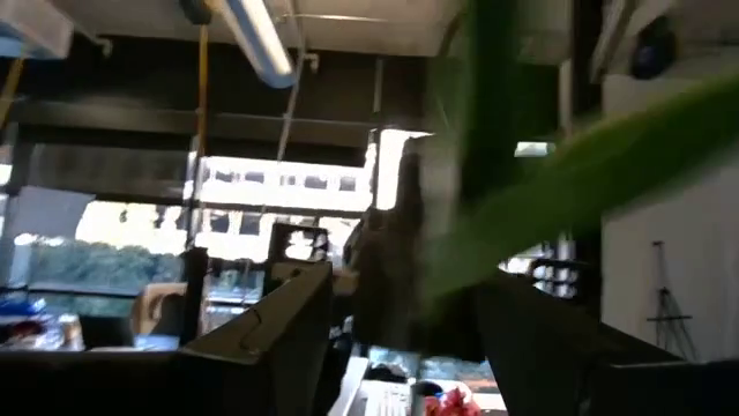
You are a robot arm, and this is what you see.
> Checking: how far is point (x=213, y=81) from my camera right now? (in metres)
3.23 m.
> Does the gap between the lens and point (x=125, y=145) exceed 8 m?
Nope.
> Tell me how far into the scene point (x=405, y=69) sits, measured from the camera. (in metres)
3.23 m.
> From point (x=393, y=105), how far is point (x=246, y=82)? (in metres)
1.29 m.
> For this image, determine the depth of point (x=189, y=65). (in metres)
3.26 m.
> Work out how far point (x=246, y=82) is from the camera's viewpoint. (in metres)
3.23 m.
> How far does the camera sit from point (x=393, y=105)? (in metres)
3.17 m.
